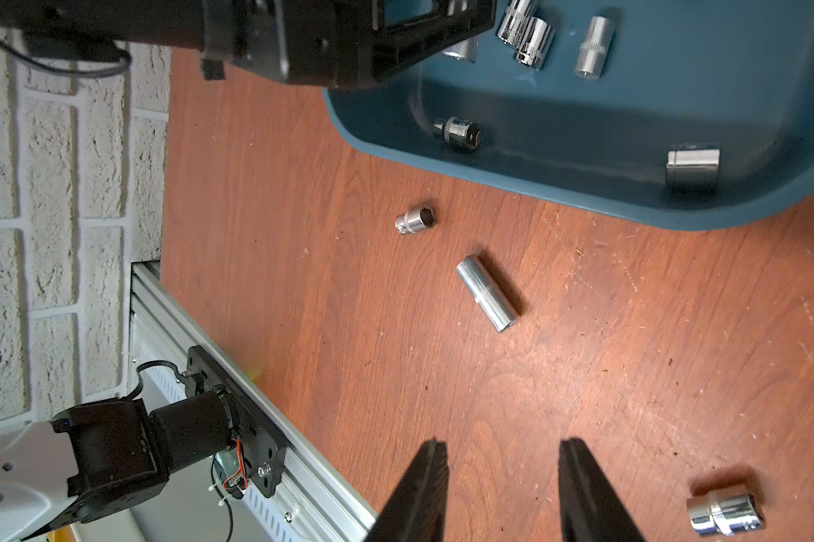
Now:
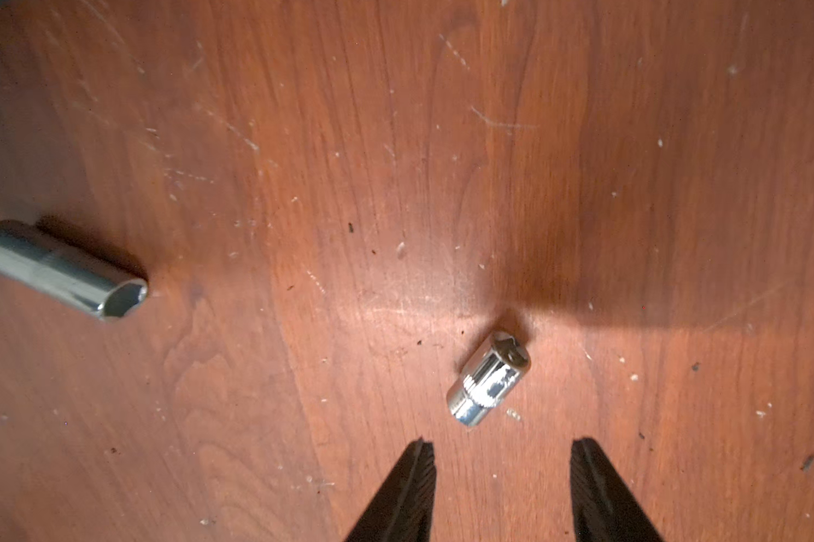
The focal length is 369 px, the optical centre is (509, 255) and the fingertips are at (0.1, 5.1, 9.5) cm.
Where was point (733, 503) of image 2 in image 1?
out of view
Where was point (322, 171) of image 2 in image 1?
[671, 323]
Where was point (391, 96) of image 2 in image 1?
[746, 310]
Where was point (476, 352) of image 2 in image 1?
[725, 489]
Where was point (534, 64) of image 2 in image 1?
out of view
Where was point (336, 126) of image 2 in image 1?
[697, 306]
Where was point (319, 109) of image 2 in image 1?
[691, 293]
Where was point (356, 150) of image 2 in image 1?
[702, 324]
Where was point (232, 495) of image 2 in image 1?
[477, 460]
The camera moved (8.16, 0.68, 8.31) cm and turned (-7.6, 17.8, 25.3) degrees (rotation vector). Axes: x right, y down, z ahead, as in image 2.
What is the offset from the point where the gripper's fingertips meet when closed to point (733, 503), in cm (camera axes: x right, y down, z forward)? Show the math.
Match in image 1: out of view, so can't triangulate
Depth ≈ 14.4 cm
Right of the camera ≈ 8.8 cm
Down from the camera ≈ 9.1 cm
Offset = (right, down, depth) − fingertips = (8.8, 9.1, 14.4) − (0.1, 5.1, 9.5) = (8.7, 4.0, 4.9) cm
Between the fingers? no
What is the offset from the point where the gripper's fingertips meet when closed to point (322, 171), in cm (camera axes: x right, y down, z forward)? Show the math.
Match in image 1: (671, 323)
Lens distortion: small
Without the rotation = (671, 323) rotated by (7.6, -17.8, -25.3) degrees = (552, 226)
Disparity in x = 552 − 322 = 230 px
Pixels from centre = 552 − 509 = 43 px
Depth = (focal length × move right − pixels from centre × move ahead) ÷ disparity = (369 × 8.16 − 43 × 8.31) ÷ 230 = (3011.04 − 357.33) ÷ 230 = 2653.71 ÷ 230 = 11.5 cm
Right of the camera = (x − centre x) × depth ÷ focal length = (322 − 509) × 11.5 ÷ 369 = -5.8 cm
Down from the camera = (y − centre y) × depth ÷ focal length = (171 − 255) × 11.5 ÷ 369 = -2.6 cm
Offset = (right, down, depth) − fingertips = (-5.8, -2.6, 11.5) − (0.1, 5.1, 9.5) = (-5.9, -7.7, 2.0) cm
Between the fingers? no
